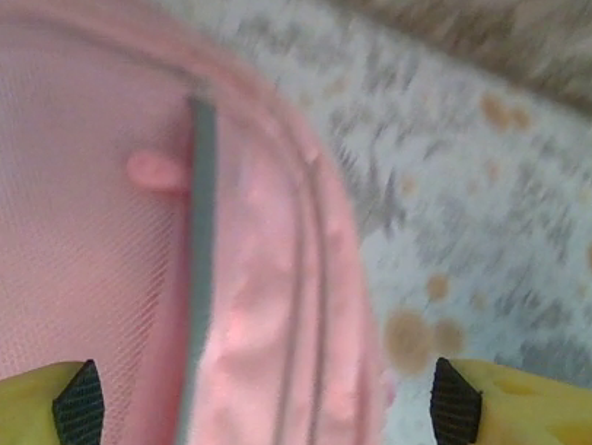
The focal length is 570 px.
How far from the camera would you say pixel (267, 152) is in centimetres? roughly 23.5 cm
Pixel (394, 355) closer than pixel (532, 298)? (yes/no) yes
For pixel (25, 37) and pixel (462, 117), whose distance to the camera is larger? pixel (462, 117)
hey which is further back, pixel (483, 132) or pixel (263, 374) pixel (483, 132)
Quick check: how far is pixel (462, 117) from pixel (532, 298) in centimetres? roughly 17.1 cm
